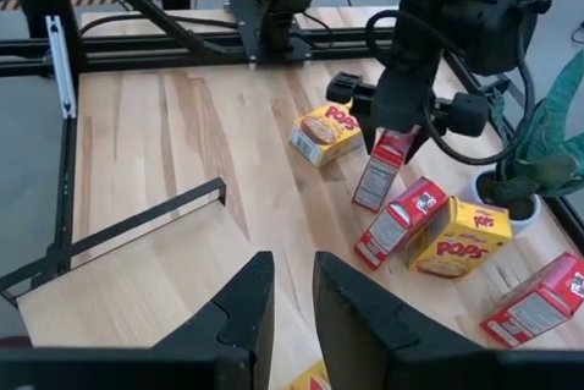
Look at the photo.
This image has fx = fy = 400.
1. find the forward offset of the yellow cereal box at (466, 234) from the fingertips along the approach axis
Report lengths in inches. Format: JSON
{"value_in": 13}
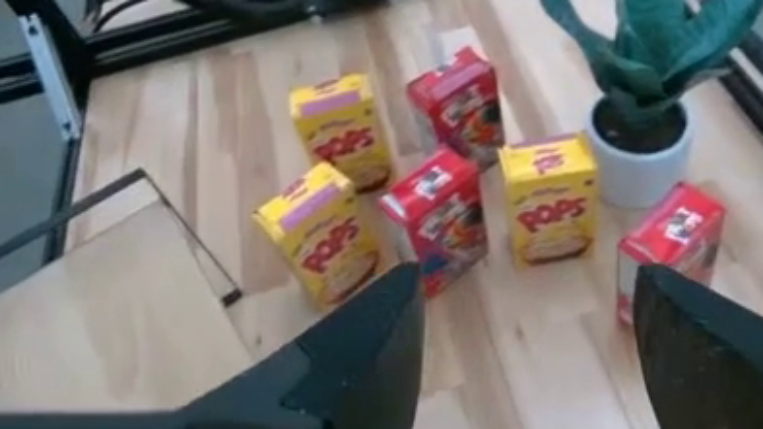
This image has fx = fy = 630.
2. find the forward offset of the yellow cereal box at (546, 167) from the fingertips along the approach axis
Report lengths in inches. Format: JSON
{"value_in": 14}
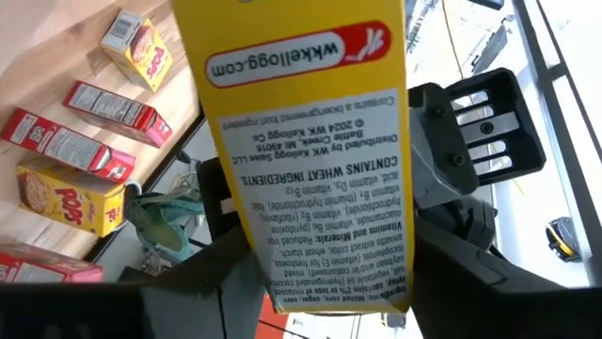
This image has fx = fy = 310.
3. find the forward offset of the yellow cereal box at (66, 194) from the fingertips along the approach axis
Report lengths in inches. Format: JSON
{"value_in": 10}
